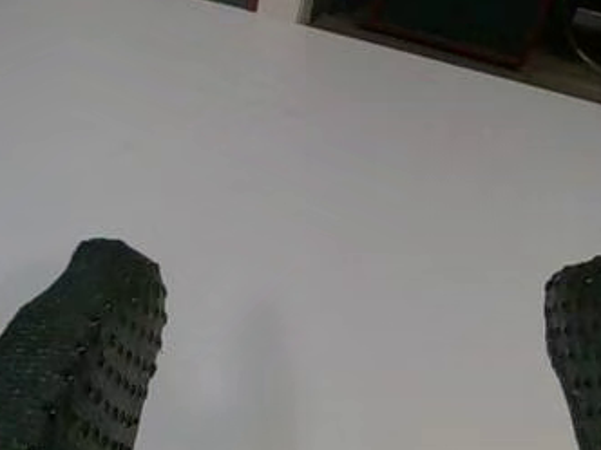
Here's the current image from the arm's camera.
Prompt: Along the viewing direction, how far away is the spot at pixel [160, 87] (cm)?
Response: About 44 cm from the camera.

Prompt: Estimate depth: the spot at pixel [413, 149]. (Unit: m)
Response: 0.43 m or so.

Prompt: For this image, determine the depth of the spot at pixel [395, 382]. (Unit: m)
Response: 0.25 m, roughly.

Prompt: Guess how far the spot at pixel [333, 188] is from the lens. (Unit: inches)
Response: The depth is 14 in.

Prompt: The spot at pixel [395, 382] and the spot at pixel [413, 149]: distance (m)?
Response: Looks like 0.21 m.

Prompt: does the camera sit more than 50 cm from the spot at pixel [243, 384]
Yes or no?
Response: no

